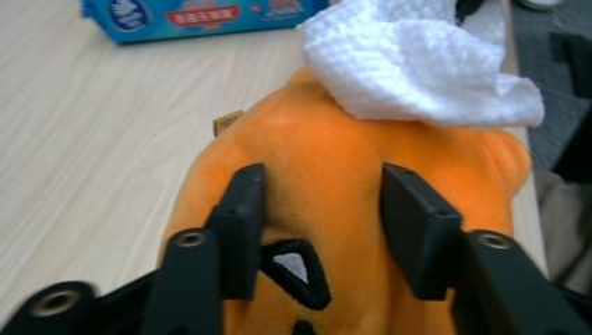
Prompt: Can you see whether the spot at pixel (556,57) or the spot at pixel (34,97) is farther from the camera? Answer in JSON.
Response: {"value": "spot at pixel (556,57)"}

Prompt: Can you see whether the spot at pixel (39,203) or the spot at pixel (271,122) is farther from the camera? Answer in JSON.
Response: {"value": "spot at pixel (39,203)"}

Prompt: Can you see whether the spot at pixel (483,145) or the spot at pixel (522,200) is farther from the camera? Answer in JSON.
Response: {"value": "spot at pixel (522,200)"}

